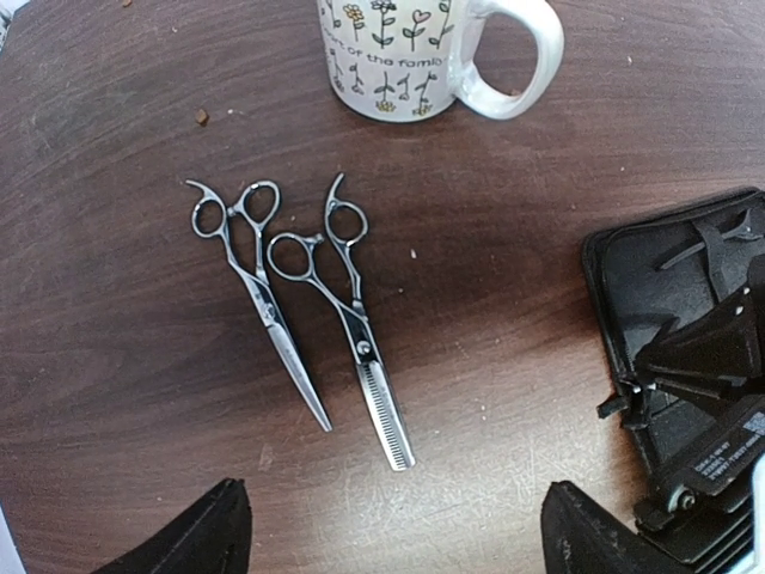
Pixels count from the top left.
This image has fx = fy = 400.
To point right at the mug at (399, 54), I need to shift 0.0 inches right and 4.8 inches up.
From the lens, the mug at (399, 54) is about 6.4 inches away.
